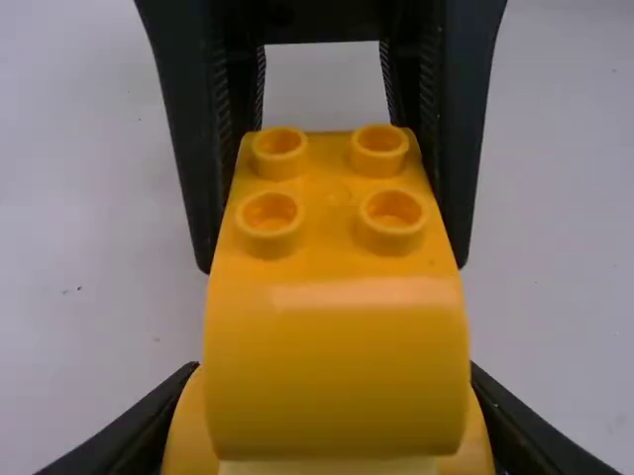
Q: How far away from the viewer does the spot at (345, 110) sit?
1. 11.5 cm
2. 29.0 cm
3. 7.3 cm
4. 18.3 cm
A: 4
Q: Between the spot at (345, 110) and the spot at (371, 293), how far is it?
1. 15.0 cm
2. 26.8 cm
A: 1
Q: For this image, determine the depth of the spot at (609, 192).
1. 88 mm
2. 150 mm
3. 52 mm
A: 2
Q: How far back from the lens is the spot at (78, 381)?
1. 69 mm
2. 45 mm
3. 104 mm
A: 3
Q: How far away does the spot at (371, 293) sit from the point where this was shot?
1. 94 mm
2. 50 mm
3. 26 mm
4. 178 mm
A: 2
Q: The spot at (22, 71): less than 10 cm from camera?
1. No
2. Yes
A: 1
